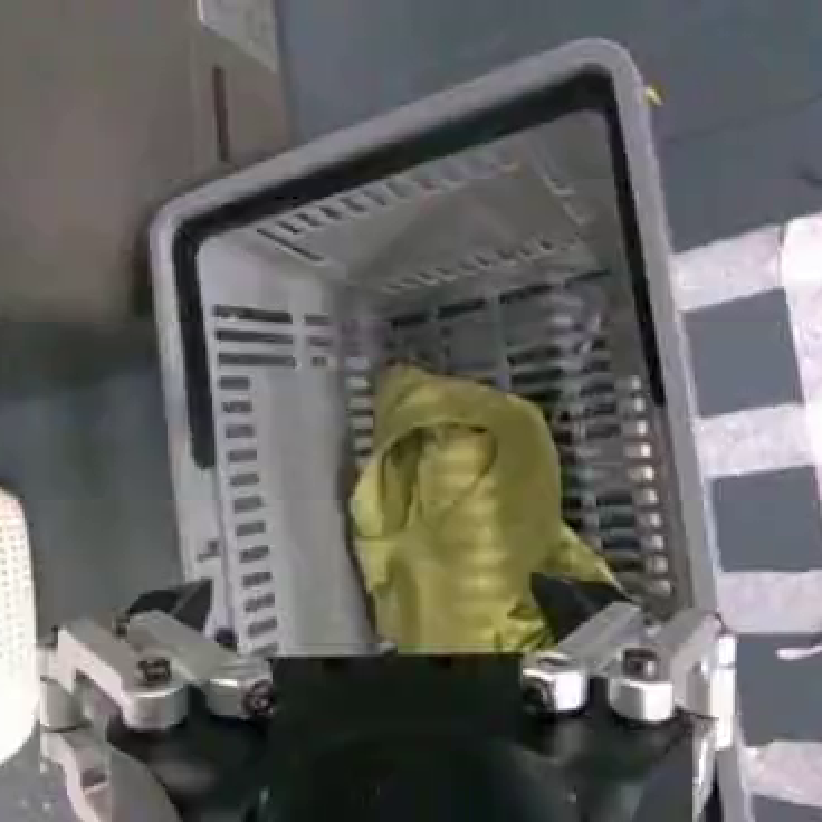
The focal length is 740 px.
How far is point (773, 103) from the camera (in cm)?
49.7
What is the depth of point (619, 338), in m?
0.526
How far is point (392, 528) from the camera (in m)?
0.535
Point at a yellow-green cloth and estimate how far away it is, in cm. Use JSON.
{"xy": [456, 505], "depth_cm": 50.5}
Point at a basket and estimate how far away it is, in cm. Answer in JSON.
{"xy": [291, 249], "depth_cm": 49.8}
